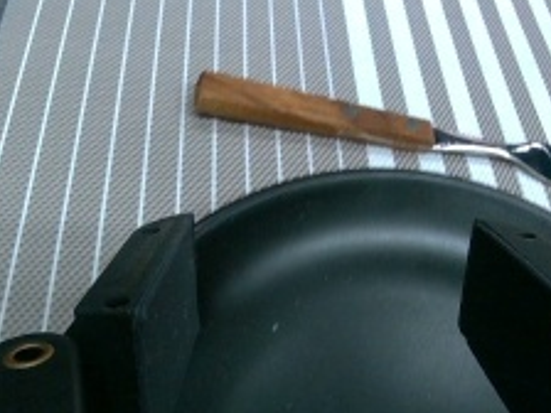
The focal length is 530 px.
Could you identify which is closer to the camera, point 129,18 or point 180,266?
point 180,266

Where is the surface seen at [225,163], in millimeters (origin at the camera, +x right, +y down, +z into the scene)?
(-19, -16, 206)

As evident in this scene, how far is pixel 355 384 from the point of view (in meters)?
0.160

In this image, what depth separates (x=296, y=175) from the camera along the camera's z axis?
20.9 centimetres

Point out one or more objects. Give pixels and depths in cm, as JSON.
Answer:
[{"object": "wooden-handled fork", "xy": [426, 136], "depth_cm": 22.3}, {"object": "plate", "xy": [352, 362], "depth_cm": 16.4}]

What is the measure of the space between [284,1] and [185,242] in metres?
0.201

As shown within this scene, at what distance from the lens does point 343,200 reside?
0.180m

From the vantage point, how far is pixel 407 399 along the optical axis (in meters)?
0.161

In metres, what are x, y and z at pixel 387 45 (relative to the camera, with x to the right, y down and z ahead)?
(0.054, -0.078, 0.262)

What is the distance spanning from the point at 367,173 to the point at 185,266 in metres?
0.100

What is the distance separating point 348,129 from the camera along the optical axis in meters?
0.217

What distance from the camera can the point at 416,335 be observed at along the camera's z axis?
0.566ft

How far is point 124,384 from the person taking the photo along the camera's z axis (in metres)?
0.072

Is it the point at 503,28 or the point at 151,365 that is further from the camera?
the point at 503,28

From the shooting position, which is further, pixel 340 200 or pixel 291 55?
pixel 291 55

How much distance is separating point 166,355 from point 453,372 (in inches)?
4.62

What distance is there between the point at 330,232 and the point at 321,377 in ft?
0.156

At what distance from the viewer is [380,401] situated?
15.9 cm
